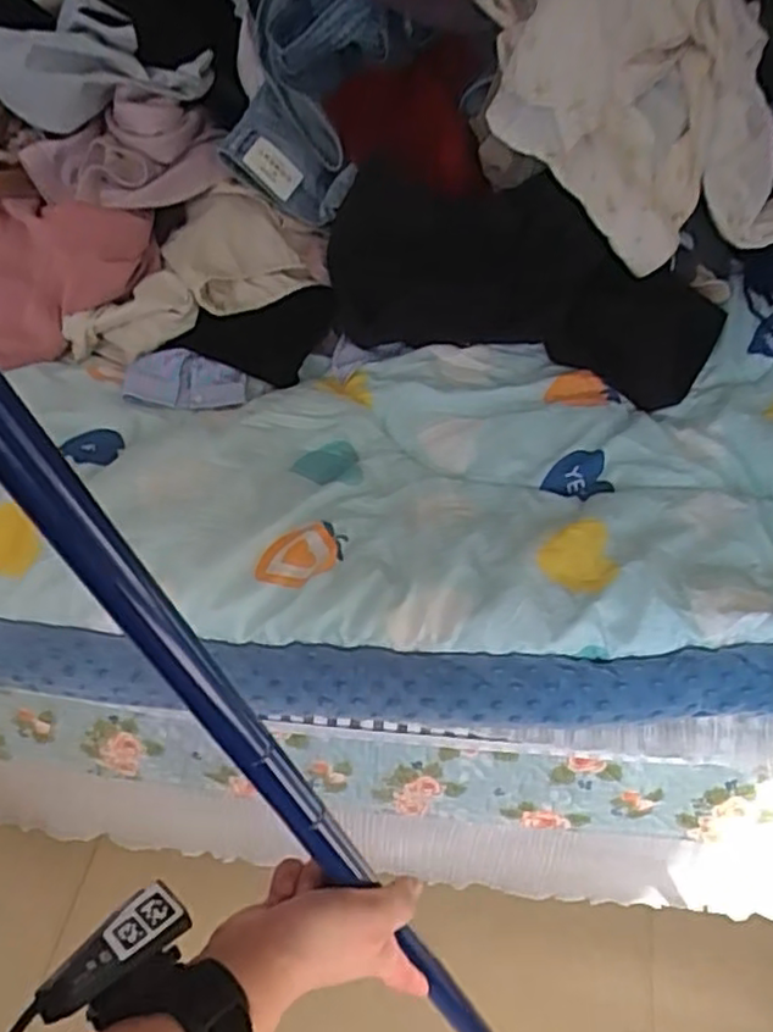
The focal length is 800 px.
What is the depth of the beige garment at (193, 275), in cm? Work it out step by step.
Edges: (63, 338), (318, 233)
True size ≈ 34.1 cm
Apparent size = √((318 - 63)² + (338 - 233)²) = 276 px
Distance = focal length · true size / apparent size = 800 · 34.1 / 276 = 98.8 cm
